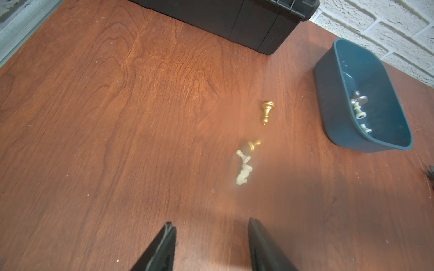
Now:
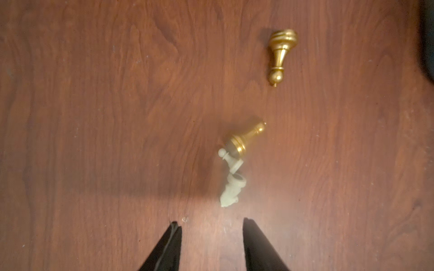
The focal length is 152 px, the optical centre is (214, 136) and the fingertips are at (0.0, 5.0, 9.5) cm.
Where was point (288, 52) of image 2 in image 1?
[270, 110]
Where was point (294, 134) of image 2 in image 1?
[274, 150]
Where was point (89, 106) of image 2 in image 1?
[164, 111]
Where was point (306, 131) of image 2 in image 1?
[279, 150]
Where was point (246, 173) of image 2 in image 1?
[250, 167]
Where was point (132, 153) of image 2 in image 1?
[185, 143]
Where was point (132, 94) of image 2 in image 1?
[191, 111]
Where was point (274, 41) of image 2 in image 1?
[264, 104]
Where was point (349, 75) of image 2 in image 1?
[296, 128]
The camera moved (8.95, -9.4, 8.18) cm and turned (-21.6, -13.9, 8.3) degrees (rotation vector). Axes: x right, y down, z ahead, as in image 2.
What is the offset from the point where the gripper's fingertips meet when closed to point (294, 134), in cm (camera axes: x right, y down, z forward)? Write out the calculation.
Same point in image 1: (274, 150)
Lens distortion: small
Corrected for the turn = (274, 150) rotated by (21.6, 13.9, -8.3) degrees = (324, 75)
Shift in y = 75 - 134 = -59 px
Pixels from centre = 75 - 136 = -61 px
Depth = (focal length * move down - pixels from centre * move ahead) / shift = (152 * (-9.4) - (-61) * 8.18) / (-59) = (-1428.8 - (-498.98)) / (-59) = -929.82 / (-59) = 15.8 cm
Right of the camera = (x - centre x) * depth / focal length = (294 - 214) * 15.8 / 152 = 8.3 cm
Down from the camera = (y - centre y) * depth / focal length = (134 - 136) * 15.8 / 152 = -0.2 cm
From the fingertips = (right, down, depth) - fingertips = (8.3, -0.2, 15.8) - (0.0, 5.0, 9.5) = (8.3, -5.2, 6.3) cm
Is that point where the fingertips would close? no
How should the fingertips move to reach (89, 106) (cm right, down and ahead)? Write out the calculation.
Same point in image 1: (164, 111)
Lens distortion: small
Corrected for the turn = (164, 111) rotated by (21.6, 13.9, -8.3) degrees = (191, 54)
Shift in x = 191 - 89 = 102 px
Pixels from centre = 191 - 214 = -23 px
Depth = (focal length * move right - pixels from centre * move ahead) / shift = (152 * 8.95 - (-23) * 8.18) / 102 = (1360.4 - (-188.14)) / 102 = 1548.54 / 102 = 15.2 cm
Right of the camera = (x - centre x) * depth / focal length = (89 - 214) * 15.2 / 152 = -12.5 cm
Down from the camera = (y - centre y) * depth / focal length = (106 - 136) * 15.2 / 152 = -3.0 cm
From the fingertips = (right, down, depth) - fingertips = (-12.5, -3.0, 15.2) - (0.0, 5.0, 9.5) = (-12.5, -8.0, 5.7) cm
Is that point where the fingertips would close? no
